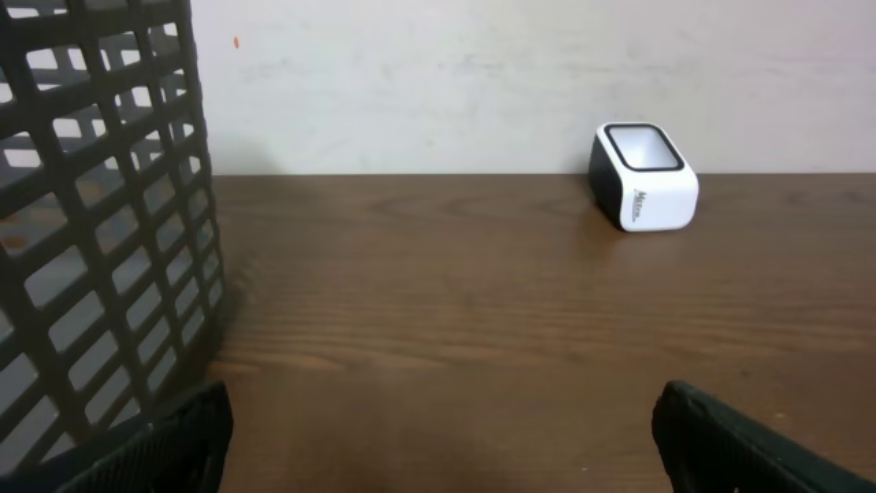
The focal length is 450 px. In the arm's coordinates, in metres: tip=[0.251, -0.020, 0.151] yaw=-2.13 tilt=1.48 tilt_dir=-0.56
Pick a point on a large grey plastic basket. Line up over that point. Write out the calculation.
Large grey plastic basket: pixel (96, 233)
Where the gripper would land: below the picture
Error right in the picture ≈ -0.148 m
Error up in the picture ≈ 0.100 m
Picture right, in the arm's axes = (cos(yaw), sin(yaw)) = (cos(-2.13), sin(-2.13)) = (-0.531, -0.848)
Picture up, in the arm's axes = (-sin(yaw), cos(yaw)) = (0.848, -0.531)
Move = error right × picture right + error up × picture up = -0.148 × (-0.531, -0.848) + 0.100 × (0.848, -0.531) = (0.163, 0.072) m
Target = tip + move = (0.251, -0.020) + (0.163, 0.072) = (0.414, 0.052) m
Length of the move = √(0.163² + 0.072²) = 0.178 m
Already lined up (within 0.02 m)? 0.178 ≥ 0.02, so no
